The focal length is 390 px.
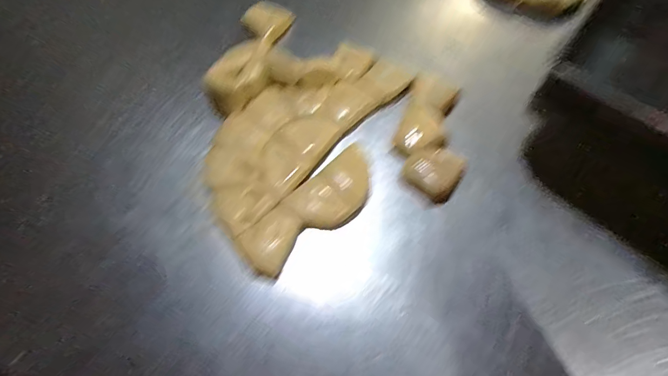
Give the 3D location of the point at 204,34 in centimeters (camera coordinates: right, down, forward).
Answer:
(-17.5, -20.6, 52.7)

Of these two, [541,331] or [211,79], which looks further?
[211,79]

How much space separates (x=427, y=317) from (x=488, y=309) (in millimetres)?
57

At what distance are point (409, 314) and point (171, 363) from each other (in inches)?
8.53

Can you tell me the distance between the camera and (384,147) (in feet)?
1.403

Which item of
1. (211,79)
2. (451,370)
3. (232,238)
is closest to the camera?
(451,370)

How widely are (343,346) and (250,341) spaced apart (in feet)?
0.276

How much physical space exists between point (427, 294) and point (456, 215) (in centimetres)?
8.6

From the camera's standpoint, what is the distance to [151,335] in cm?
35.8

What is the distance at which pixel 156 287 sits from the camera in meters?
0.380

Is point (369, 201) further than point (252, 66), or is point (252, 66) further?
point (252, 66)

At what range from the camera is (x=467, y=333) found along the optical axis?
0.347 m

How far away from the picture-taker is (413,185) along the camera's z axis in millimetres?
404

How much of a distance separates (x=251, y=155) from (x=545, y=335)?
1.073 feet

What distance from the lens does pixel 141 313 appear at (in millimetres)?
368

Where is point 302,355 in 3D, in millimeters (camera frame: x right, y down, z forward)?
(-28, 147, 345)

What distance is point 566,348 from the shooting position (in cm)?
34.1

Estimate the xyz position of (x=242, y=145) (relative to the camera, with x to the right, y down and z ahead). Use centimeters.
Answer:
(-9.7, -4.6, 41.9)

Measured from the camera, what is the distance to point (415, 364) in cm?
34.0

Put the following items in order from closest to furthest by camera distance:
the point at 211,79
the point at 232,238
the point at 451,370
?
the point at 451,370
the point at 232,238
the point at 211,79

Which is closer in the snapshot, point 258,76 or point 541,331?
point 541,331

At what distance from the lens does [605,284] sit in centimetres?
36.3

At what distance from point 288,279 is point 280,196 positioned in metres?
0.082
